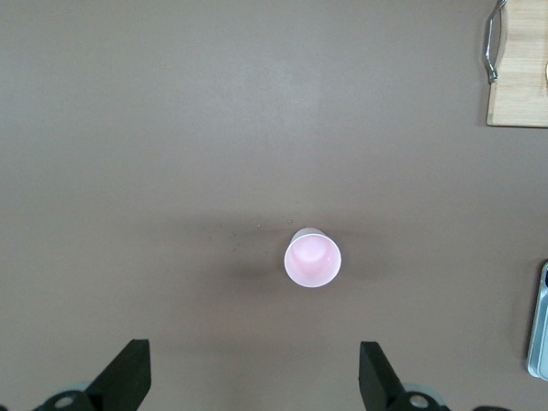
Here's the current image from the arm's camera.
what is distance of the spot at pixel (162, 287) to the camera
Use cm. Round it.
58
For this image, determine the depth of the spot at pixel (274, 332). Use cm. Round it.
59
How far does the spot at pixel (475, 258) lie from the point of view of this shot? Use cm. Round it.
56
How far apart are the spot at pixel (535, 190) and the spot at pixel (274, 332) in real space, point to point? Use cm. Round it.
47
The spot at pixel (163, 394) to the spot at pixel (435, 297), how far? Use cm. Round it.
49
